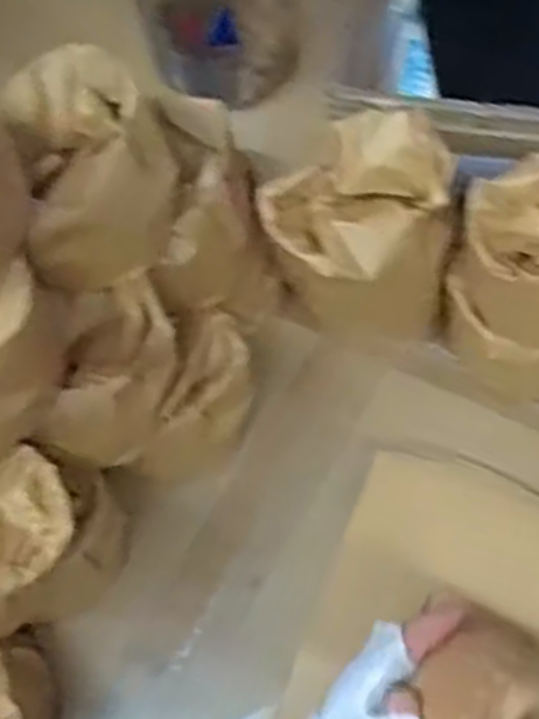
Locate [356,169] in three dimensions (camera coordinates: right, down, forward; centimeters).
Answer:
(3.8, -8.3, 46.4)

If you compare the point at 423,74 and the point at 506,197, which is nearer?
the point at 506,197

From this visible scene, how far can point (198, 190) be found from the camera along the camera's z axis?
461mm

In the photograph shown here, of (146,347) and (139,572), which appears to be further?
(139,572)

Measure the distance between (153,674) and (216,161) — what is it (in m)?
0.235

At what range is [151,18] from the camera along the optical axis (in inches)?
23.56

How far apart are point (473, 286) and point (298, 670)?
0.187 metres

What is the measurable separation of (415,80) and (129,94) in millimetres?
206

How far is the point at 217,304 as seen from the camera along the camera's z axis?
499 mm

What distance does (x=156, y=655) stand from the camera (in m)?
0.498

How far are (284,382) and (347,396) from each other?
1.36 inches

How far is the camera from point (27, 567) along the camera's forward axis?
422 millimetres

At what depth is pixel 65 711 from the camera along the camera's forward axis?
496 millimetres

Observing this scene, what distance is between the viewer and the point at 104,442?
46.2cm

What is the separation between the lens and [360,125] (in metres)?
0.460

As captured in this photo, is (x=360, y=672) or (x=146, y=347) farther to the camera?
(x=146, y=347)

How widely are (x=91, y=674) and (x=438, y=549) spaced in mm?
170

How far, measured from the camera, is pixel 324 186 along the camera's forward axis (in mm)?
465

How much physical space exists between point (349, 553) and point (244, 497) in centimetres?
6.7

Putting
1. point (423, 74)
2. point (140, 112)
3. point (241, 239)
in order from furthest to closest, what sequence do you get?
point (423, 74), point (241, 239), point (140, 112)

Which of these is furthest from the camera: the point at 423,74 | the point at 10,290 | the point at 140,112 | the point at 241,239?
the point at 423,74

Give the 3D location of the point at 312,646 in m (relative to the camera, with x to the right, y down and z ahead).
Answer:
(0.019, 0.126, 0.465)

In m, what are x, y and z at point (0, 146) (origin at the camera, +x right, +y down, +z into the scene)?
(-0.091, -0.073, 0.373)
